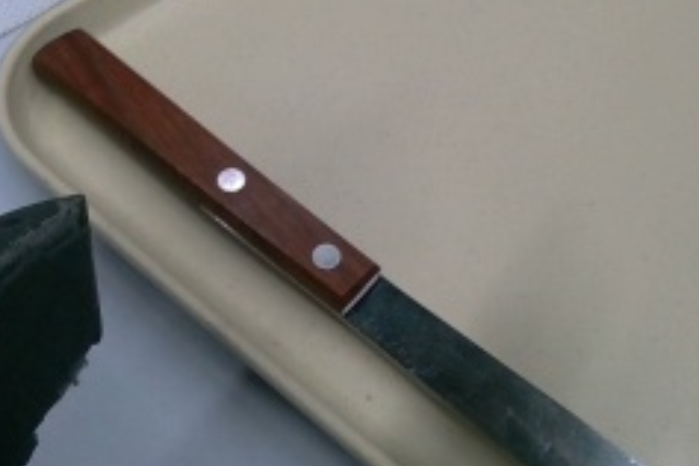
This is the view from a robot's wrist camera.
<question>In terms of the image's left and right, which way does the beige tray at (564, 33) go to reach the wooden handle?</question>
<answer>Left.</answer>
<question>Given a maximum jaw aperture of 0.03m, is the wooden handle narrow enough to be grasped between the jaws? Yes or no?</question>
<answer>Yes.</answer>
